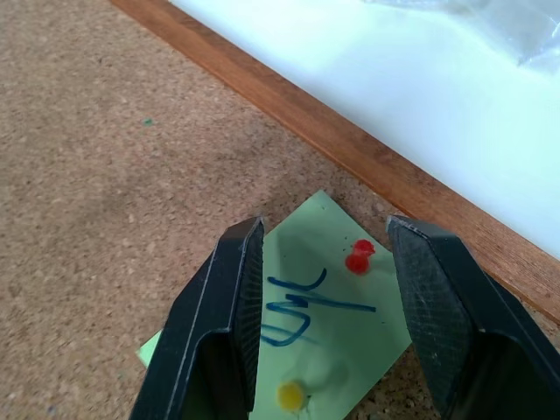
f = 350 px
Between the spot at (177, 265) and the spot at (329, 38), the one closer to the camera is the spot at (177, 265).
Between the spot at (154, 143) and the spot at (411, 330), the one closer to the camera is the spot at (411, 330).
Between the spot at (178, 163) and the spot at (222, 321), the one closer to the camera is the spot at (222, 321).
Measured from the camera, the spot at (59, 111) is 14cm away.
